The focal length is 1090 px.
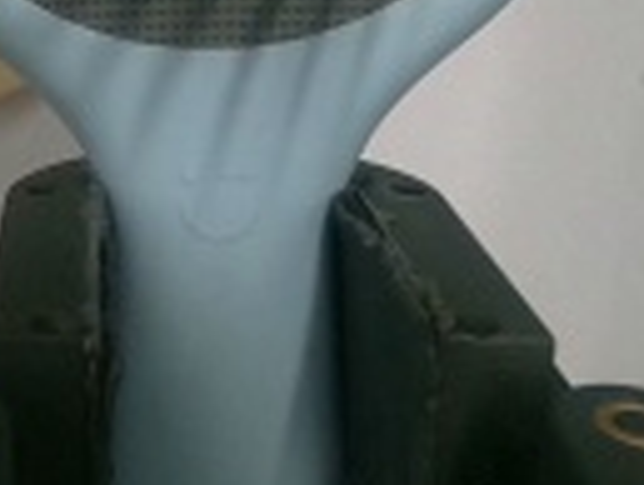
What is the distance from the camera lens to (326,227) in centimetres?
9.6

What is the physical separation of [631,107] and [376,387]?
21.3 centimetres

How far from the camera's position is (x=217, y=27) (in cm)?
9.2

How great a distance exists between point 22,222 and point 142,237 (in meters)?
0.010

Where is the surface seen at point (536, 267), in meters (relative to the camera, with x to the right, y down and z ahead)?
(0.050, 0.006, 0.276)

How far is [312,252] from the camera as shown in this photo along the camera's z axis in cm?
9.5

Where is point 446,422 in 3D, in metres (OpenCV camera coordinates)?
(0.008, 0.012, 0.078)

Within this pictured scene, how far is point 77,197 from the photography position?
92mm

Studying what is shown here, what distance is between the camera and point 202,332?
91 mm

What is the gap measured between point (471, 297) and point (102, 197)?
0.033m

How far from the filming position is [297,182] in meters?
0.094

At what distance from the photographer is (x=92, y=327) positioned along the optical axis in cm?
7.5

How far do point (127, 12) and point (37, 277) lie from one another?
0.025 meters

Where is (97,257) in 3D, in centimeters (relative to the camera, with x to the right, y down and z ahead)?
(-1.8, 0.1, 8.5)

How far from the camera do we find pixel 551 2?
0.955ft

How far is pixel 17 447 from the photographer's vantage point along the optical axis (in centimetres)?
7.4
